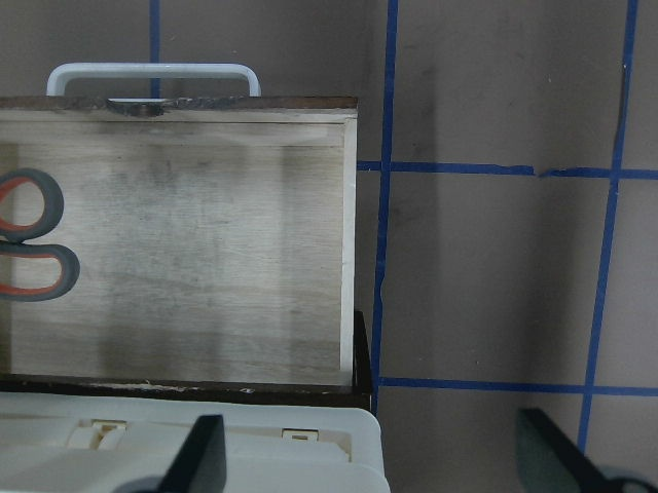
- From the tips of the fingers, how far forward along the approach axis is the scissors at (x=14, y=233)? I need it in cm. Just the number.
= 11.6
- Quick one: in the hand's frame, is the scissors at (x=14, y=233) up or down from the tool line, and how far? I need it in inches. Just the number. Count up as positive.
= 2.1
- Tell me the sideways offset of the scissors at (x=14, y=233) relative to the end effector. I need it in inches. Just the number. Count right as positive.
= -7.6
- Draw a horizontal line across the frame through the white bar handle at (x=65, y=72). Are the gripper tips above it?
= no
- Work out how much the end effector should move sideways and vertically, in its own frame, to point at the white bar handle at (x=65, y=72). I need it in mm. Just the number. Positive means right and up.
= [-217, 170]
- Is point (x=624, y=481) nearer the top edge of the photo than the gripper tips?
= no
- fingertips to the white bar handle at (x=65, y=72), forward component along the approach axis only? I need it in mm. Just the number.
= 220
